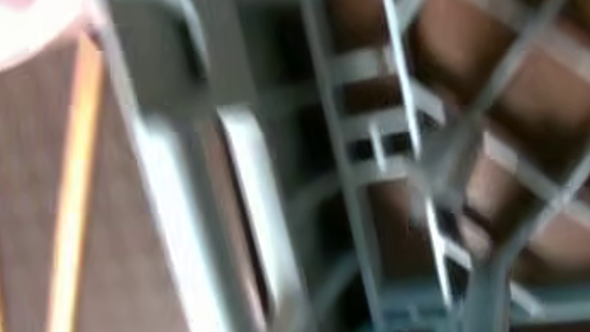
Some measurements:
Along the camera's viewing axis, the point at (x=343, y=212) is 7.8 inches out.
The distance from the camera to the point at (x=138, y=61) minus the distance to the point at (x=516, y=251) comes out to -2.7 inches.
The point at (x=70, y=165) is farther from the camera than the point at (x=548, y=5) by 3.1 inches.
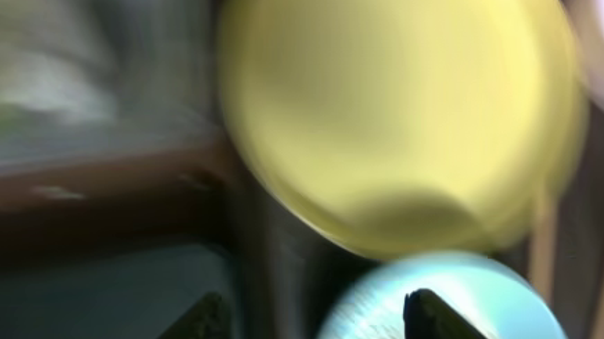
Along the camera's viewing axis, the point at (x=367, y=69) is 9.4 inches out.
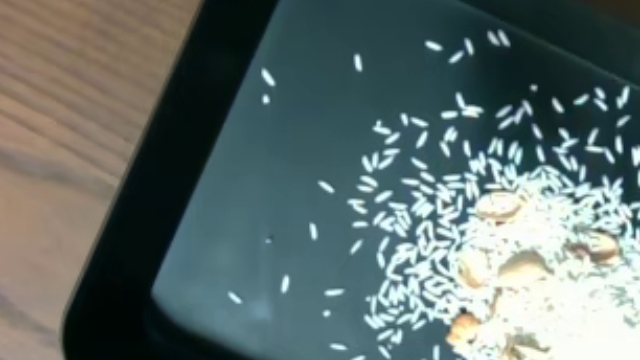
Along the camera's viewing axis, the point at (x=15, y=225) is 11.4 inches out.
